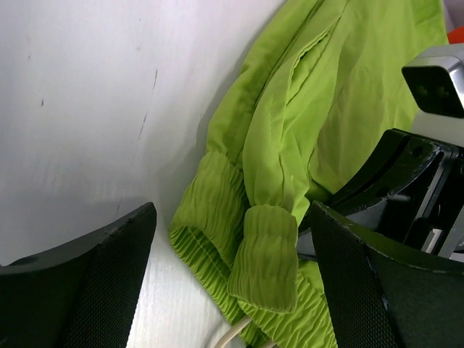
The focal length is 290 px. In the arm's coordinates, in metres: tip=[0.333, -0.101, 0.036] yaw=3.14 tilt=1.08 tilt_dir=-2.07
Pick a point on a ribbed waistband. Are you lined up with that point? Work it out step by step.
Ribbed waistband: pixel (211, 218)
Spot straight below the gripper: (221, 204)
Error right in the picture ≈ -0.007 m
Error up in the picture ≈ -0.007 m
Picture right, in the arm's axes = (cos(yaw), sin(yaw)) = (cos(3.14), sin(3.14)) = (-1.000, 0.002)
Picture up, in the arm's axes = (-sin(yaw), cos(yaw)) = (-0.002, -1.000)
Move = error right × picture right + error up × picture up = -0.007 × (-1.000, 0.002) + (-0.007) × (-0.002, -1.000) = (0.007, 0.007) m
New position = tip + move = (0.333, -0.101) + (0.007, 0.007) = (0.340, -0.094) m
Length of the move = √(0.007² + 0.007²) = 0.010 m
Lined up (within 0.02 m)? 0.010 < 0.02, so yes
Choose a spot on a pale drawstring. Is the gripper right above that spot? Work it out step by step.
Pale drawstring: pixel (230, 336)
Spot straight below the gripper: (221, 204)
Error right in the picture ≈ 0.019 m
Error up in the picture ≈ -0.087 m
Picture right, in the arm's axes = (cos(yaw), sin(yaw)) = (cos(3.14), sin(3.14)) = (-1.000, 0.002)
Picture up, in the arm's axes = (-sin(yaw), cos(yaw)) = (-0.002, -1.000)
Move = error right × picture right + error up × picture up = 0.019 × (-1.000, 0.002) + (-0.087) × (-0.002, -1.000) = (-0.019, 0.087) m
New position = tip + move = (0.333, -0.101) + (-0.019, 0.087) = (0.314, -0.014) m
Length of the move = √((-0.019)² + 0.087²) = 0.089 m
Lined up (within 0.02 m)? 0.089 ≥ 0.02, so no
